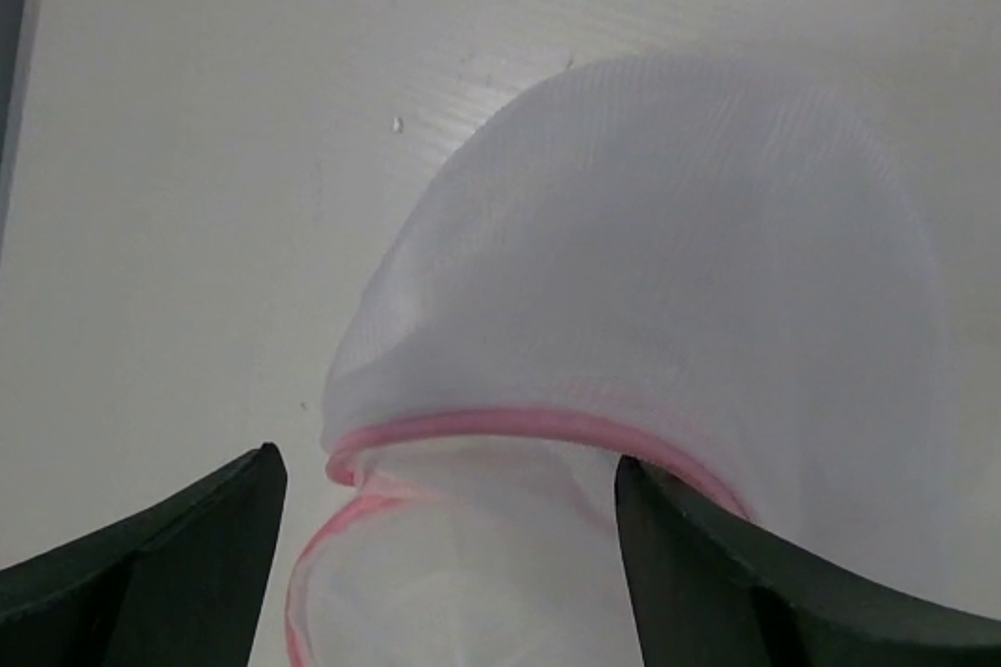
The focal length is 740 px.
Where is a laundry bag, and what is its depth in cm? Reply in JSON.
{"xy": [669, 265], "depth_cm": 25.7}
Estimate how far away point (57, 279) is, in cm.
31.5
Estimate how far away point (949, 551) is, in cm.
25.8
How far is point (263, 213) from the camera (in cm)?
28.8
